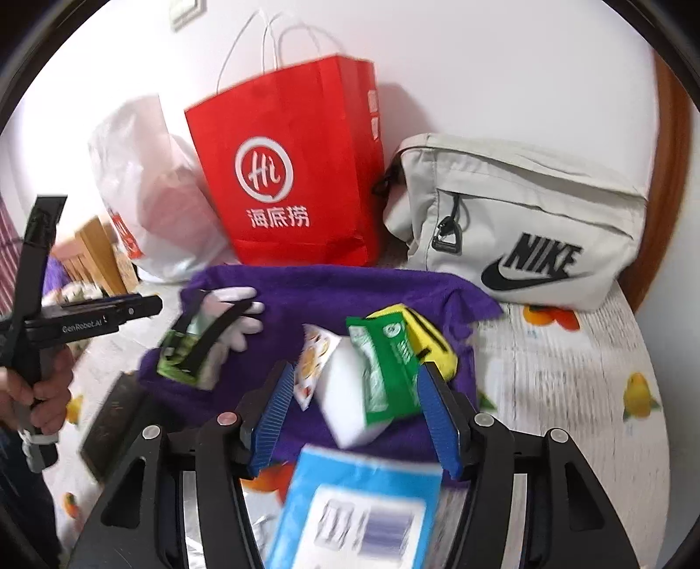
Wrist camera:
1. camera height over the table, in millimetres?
The camera is at 226mm.
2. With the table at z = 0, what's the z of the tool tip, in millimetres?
The tips are 112mm up.
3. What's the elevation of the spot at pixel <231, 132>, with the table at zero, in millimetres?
Its height is 215mm.
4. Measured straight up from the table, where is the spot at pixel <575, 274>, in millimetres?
Its height is 62mm.
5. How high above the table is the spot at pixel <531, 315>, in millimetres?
It's 0mm up.
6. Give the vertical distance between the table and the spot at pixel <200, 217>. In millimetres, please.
Its height is 101mm.
